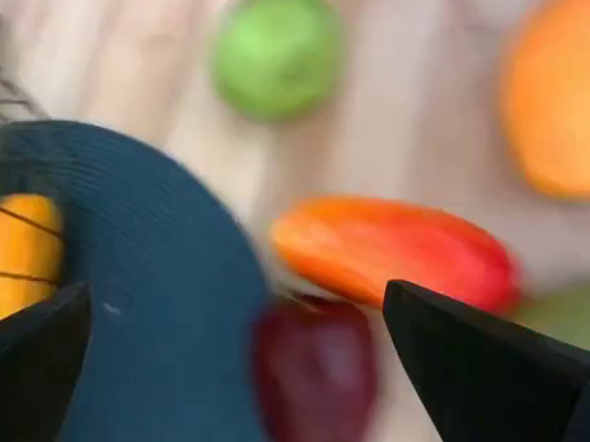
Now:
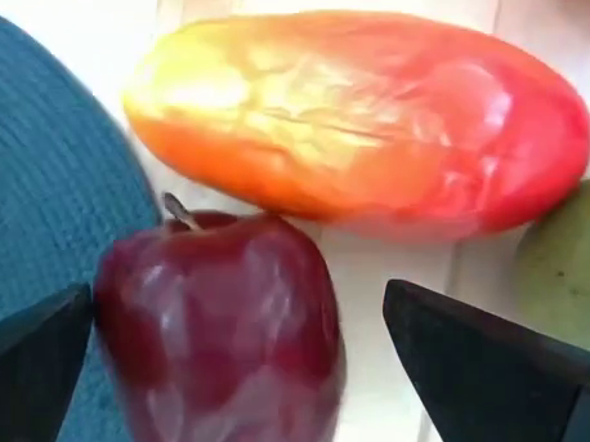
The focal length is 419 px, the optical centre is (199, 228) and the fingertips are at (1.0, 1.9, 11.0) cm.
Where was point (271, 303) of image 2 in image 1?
[349, 348]
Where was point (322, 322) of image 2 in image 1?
[374, 360]
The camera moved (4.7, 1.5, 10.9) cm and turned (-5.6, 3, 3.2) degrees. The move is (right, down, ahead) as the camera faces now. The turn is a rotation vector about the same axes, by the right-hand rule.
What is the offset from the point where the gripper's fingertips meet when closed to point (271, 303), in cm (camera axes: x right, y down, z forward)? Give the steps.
Match in image 1: (349, 348)
Lens distortion: small
Without the rotation = (349, 348) rotated by (5.6, -3, -3.2) degrees = (327, 296)
Disparity in x = 327 - 271 = 56 px
Pixels from centre = 327 - 199 = 128 px
Depth = (focal length × move right - pixels from centre × move ahead) / disparity = (419 × 4.7 - 128 × 10.9) / 56 = (1969.3 - 1395.2) / 56 = 574.1 / 56 = 10.3 cm
Right of the camera = (x - centre x) × depth / focal length = (271 - 199) × 10.3 / 419 = 1.8 cm
Down from the camera = (y - centre y) × depth / focal length = (303 - 228) × 10.3 / 419 = 1.8 cm
From the fingertips = (right, down, depth) - fingertips = (1.8, 1.8, 10.3) - (1.0, 1.9, 11.0) = (0.8, -0.1, -0.7) cm
If I closed now, would that point be between the fingertips? yes
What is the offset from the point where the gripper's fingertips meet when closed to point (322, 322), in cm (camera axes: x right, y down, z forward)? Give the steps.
Match in image 1: (374, 360)
Lens distortion: small, but the parallax is too slight for a reliable depth
Estimated depth ≈ 10.5 cm
Right of the camera = (x - centre x) × depth / focal length = (322 - 199) × 10.5 / 419 = 3.1 cm
Down from the camera = (y - centre y) × depth / focal length = (322 - 228) × 10.5 / 419 = 2.4 cm
From the fingertips = (right, down, depth) - fingertips = (3.1, 2.4, 10.5) - (1.0, 1.9, 11.0) = (2.1, 0.5, -0.5) cm
If I closed now, would that point be between the fingertips? maybe
